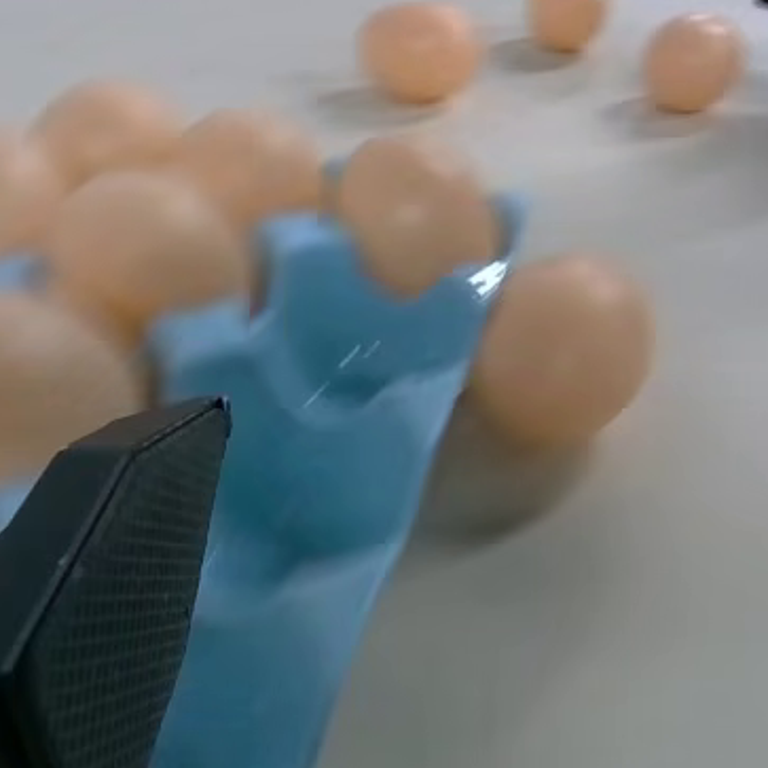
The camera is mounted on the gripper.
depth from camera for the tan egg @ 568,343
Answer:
Its depth is about 166 millimeters.
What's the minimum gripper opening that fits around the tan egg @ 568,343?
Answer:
I'd estimate 35 millimeters.
